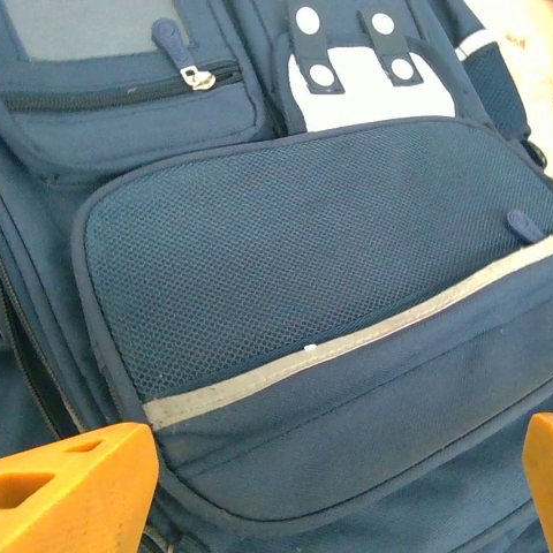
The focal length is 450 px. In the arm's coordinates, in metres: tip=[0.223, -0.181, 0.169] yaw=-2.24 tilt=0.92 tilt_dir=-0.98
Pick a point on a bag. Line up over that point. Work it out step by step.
Bag: pixel (273, 235)
Going straight down, the gripper lands at: (257, 447)
Error right in the picture ≈ 0.003 m
Error up in the picture ≈ 0.090 m
Picture right, in the arm's axes = (cos(yaw), sin(yaw)) = (cos(-2.24), sin(-2.24)) = (-0.620, -0.784)
Picture up, in the arm's axes = (-sin(yaw), cos(yaw)) = (0.784, -0.620)
Move = error right · picture right + error up · picture up = 0.003 · (-0.620, -0.784) + 0.090 · (0.784, -0.620) = (0.069, -0.058) m
New position = tip + move = (0.223, -0.181) + (0.069, -0.058) = (0.292, -0.239) m
Distance to move = √(0.069² + (-0.058)²) = 0.090 m
Lined up before the move (within 0.02 m)? 0.090 ≥ 0.02, so no
